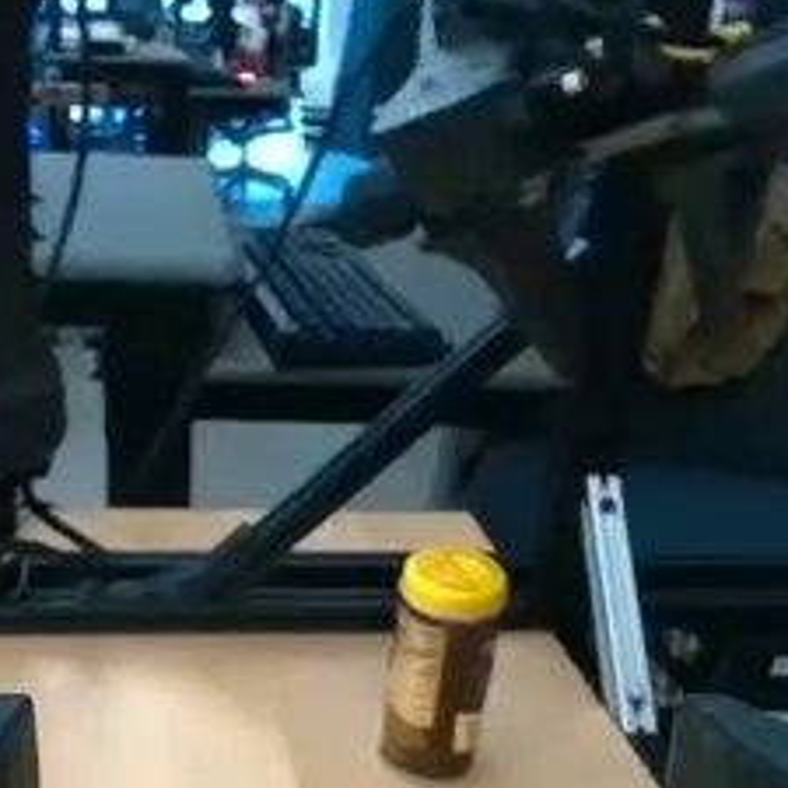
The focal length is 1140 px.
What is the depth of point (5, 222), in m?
0.569
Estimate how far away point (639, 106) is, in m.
0.355
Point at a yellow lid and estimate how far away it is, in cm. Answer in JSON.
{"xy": [453, 576], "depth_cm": 53.8}
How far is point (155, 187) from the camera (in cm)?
119.1
